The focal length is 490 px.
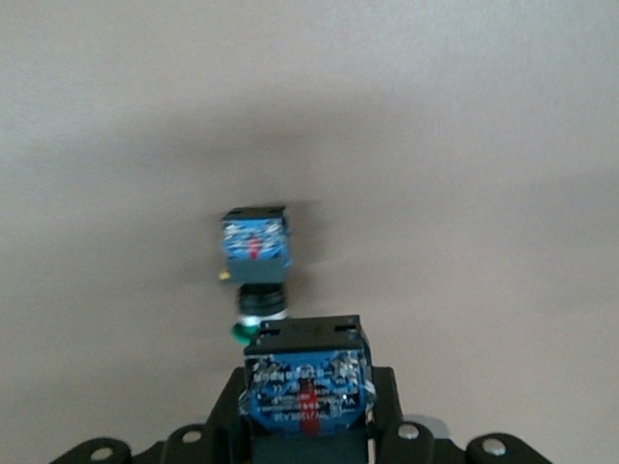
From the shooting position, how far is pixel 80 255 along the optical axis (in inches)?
12.70

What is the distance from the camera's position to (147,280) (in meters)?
0.323

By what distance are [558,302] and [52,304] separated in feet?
1.086

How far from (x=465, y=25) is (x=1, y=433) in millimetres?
420

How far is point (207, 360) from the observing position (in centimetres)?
33.8

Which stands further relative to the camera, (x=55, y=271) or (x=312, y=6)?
(x=55, y=271)

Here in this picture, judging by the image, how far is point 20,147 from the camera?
0.304 metres

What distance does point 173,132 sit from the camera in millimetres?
291

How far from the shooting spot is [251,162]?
0.293 metres

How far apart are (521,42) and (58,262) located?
31.3cm

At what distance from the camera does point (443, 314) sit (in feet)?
1.017

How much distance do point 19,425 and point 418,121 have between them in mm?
354

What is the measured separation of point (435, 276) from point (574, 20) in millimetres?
166

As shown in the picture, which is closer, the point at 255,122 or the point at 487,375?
the point at 255,122

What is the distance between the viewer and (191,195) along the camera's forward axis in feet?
0.993

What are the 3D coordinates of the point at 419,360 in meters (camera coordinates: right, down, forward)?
(0.074, 0.086, 0.322)

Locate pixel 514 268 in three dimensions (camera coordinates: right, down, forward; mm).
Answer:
(128, 23, 296)

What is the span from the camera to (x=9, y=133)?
0.302m

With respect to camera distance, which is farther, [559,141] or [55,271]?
[55,271]

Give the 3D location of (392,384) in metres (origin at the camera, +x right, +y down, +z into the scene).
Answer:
(0.025, 0.046, 0.146)

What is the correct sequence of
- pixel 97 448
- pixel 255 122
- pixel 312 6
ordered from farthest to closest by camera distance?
pixel 255 122 > pixel 312 6 > pixel 97 448

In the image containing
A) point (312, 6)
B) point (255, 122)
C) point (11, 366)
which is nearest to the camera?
point (312, 6)

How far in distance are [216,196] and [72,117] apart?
9.6cm
